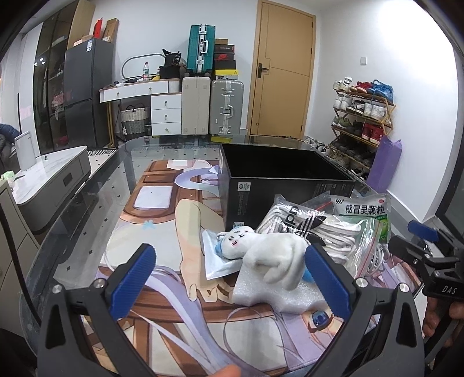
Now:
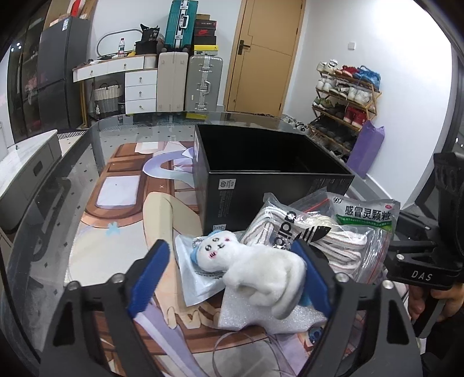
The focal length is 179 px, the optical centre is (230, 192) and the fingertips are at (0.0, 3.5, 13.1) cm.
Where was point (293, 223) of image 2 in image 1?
[296, 214]
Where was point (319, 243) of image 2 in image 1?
[317, 230]
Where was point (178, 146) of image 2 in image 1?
[205, 164]
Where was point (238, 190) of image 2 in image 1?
[254, 192]
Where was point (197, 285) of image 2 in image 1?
[217, 263]
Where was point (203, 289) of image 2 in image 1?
[222, 266]
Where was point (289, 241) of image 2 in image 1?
[292, 229]
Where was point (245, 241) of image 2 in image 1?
[259, 231]
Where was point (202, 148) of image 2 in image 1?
[225, 161]
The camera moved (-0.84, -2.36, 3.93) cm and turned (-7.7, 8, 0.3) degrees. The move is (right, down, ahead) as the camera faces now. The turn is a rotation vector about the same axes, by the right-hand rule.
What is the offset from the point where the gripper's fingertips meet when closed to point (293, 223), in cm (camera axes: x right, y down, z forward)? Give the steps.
In image 1: (296, 214)
Lens distortion: small
Without the rotation = (296, 214) rotated by (7.7, -8, -0.3) degrees = (268, 189)
Disparity in y = 189 - 223 = -34 px
Pixels from centre = 189 - 192 = -3 px
Depth = (focal length * move down - pixels from centre * move ahead) / disparity = (179 * (-2.36) - (-3) * 3.93) / (-34) = (-422.44 - (-11.79)) / (-34) = -410.65 / (-34) = 12.1 cm
Right of the camera ~ 4.5 cm
Down from the camera ~ 2.2 cm
Offset = (right, down, depth) - fingertips = (4.5, 2.2, 12.1) - (0.0, 3.5, 13.1) = (4.5, -1.3, -1.0) cm
If I closed now, would that point be between the fingertips? maybe
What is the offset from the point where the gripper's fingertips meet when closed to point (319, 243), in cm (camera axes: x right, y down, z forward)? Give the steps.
In image 1: (317, 230)
Lens distortion: large, but it mostly cancels out here
Without the rotation = (317, 230) rotated by (7.7, -8, -0.3) degrees = (287, 204)
Disparity in y = 204 - 243 = -39 px
Pixels from centre = 204 - 192 = 12 px
Depth = (focal length * move down - pixels from centre * move ahead) / disparity = (179 * (-2.36) - 12 * 3.93) / (-39) = (-422.44 - 47.16) / (-39) = -469.6 / (-39) = 12.0 cm
Right of the camera ~ 6.8 cm
Down from the camera ~ 3.9 cm
Offset = (right, down, depth) - fingertips = (6.8, 3.9, 12.0) - (0.0, 3.5, 13.1) = (6.8, 0.4, -1.1) cm
If I closed now, would that point be between the fingertips? no
